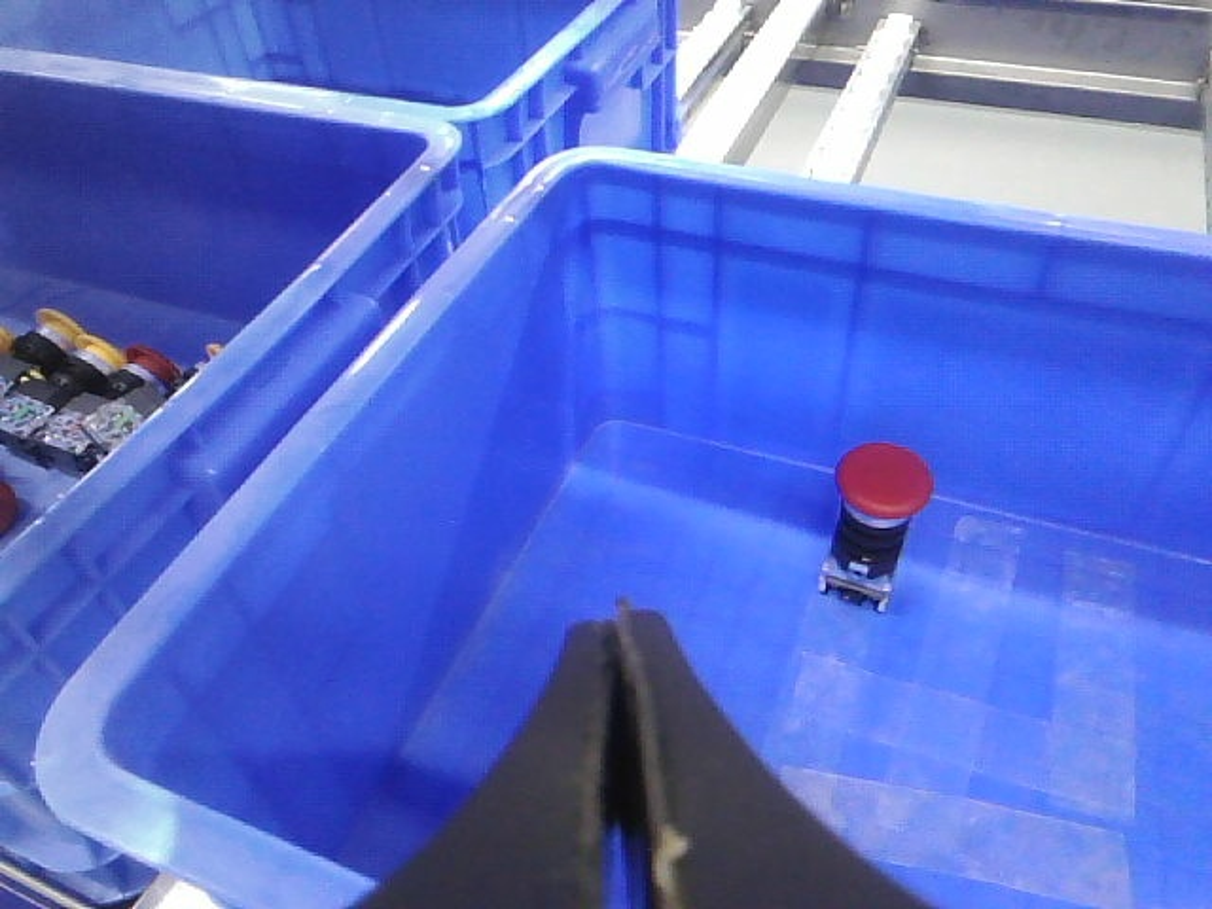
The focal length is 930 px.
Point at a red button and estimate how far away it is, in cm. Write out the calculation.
Location: (885, 481)
Endpoints: (837, 481), (932, 481)
Apparent size = 932 - 837 = 95 px
True size ≈ 3.8 cm
Depth = focal length × true size / apparent size = 930 × 3.8 / 95 = 37.2 cm
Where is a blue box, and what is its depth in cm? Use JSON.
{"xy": [536, 80], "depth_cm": 48.9}
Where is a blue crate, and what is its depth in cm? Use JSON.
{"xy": [620, 396], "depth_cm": 51.0}
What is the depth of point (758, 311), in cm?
43.4
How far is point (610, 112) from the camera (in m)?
0.594
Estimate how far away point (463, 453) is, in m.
0.383
